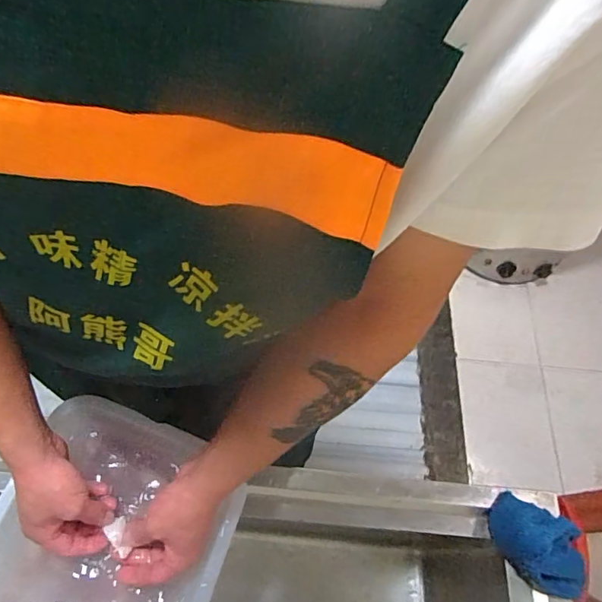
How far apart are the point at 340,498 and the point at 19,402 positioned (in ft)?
1.372

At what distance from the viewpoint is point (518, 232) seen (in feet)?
1.005

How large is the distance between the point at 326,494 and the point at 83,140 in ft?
1.760

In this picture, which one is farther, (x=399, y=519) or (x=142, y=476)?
(x=399, y=519)

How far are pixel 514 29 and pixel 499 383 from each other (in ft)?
5.029

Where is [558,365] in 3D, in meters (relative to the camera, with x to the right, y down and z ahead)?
(0.799, 0.227, 1.688)

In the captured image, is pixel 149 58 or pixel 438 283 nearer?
pixel 149 58

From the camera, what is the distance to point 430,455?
148.0 cm

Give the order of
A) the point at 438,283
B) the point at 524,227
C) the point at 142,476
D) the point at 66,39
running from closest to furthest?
the point at 66,39 < the point at 524,227 < the point at 438,283 < the point at 142,476

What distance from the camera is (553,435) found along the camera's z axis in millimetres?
1555

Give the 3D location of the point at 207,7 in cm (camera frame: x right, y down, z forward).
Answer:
(-3.7, -10.8, 19.7)

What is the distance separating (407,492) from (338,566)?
0.897 ft

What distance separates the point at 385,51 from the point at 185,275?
0.533 ft

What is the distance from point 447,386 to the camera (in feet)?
5.179

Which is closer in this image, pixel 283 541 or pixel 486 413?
pixel 283 541

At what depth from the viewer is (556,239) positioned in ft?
1.035

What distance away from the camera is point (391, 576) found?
81.0cm

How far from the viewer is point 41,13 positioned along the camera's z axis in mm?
189

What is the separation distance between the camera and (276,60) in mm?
212

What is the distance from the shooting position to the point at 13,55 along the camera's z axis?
197 mm

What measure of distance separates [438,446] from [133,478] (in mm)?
1148

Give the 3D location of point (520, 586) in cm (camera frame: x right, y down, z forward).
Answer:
(27.2, 36.4, 61.5)

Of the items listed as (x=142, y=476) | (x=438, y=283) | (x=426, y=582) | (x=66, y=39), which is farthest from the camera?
(x=426, y=582)
